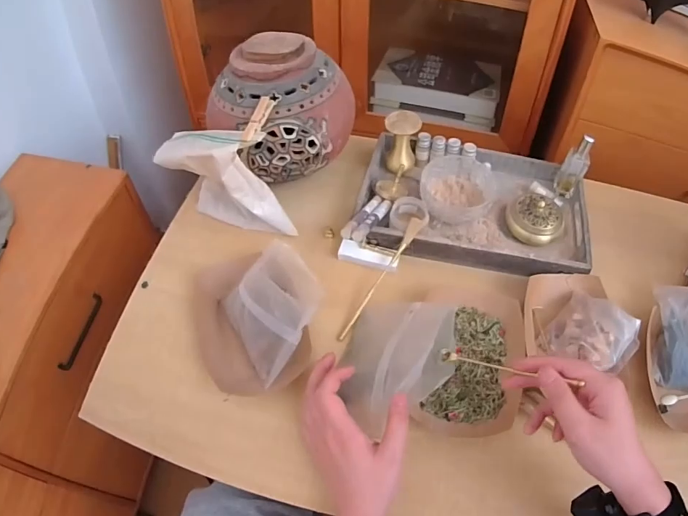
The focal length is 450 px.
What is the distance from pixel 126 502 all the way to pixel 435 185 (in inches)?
40.81

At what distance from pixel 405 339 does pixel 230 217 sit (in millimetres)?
302

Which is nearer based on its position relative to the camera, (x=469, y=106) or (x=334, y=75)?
(x=334, y=75)

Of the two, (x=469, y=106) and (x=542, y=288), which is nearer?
(x=542, y=288)

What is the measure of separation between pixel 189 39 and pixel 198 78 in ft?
0.307

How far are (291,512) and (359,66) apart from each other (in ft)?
2.474

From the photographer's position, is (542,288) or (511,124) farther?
(511,124)

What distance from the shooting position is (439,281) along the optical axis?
1.695 feet

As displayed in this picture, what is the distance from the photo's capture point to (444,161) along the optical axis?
23.77 inches

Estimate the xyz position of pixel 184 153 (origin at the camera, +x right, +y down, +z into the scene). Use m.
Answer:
(-0.192, -0.119, 0.493)

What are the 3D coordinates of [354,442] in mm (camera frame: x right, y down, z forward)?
(5, 161, 368)

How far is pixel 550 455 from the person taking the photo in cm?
40.6

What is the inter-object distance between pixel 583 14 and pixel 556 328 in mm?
563

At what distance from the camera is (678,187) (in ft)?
2.351

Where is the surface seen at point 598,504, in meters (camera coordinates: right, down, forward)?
(0.208, 0.220, 0.297)

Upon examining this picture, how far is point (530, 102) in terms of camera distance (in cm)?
75.7

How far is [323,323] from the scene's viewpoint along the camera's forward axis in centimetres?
52.3

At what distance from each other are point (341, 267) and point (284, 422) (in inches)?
7.97

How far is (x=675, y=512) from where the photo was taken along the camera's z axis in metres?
0.238

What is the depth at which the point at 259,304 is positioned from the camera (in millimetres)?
448

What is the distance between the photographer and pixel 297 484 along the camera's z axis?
1.338ft
